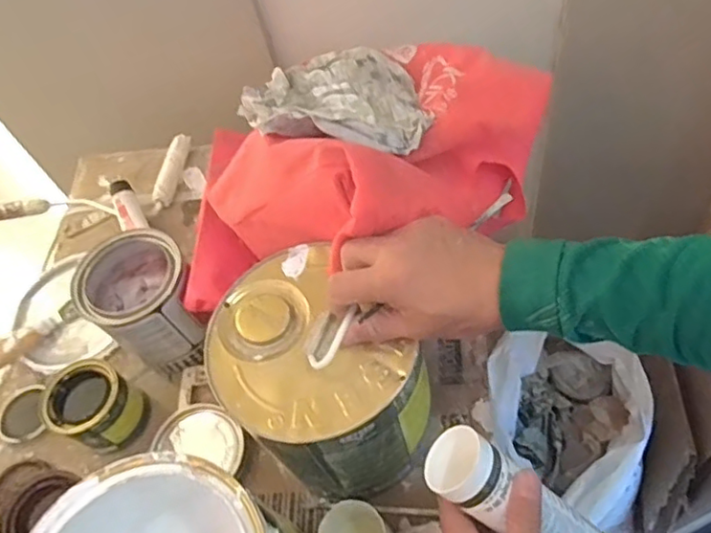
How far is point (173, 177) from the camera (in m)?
0.805
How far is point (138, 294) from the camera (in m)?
0.592
